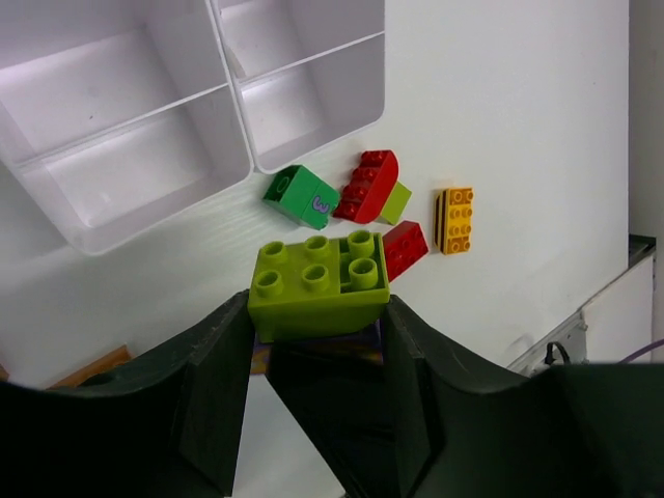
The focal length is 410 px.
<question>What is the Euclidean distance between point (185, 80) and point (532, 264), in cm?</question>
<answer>Straight line: 43.1 centimeters.</answer>
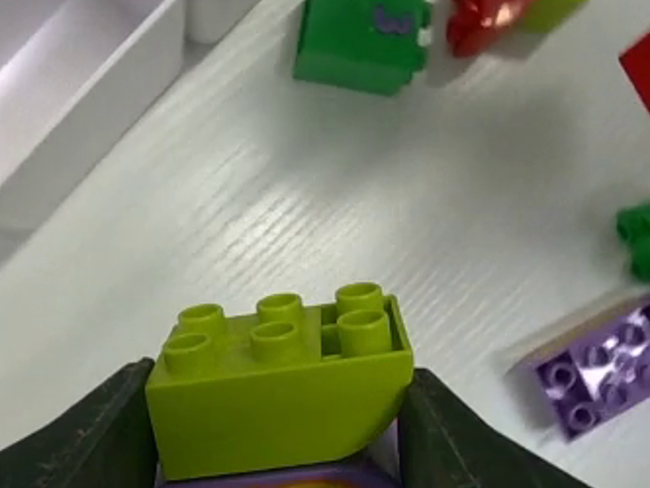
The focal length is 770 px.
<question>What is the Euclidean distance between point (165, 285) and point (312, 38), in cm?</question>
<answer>Straight line: 9.9 centimeters.</answer>
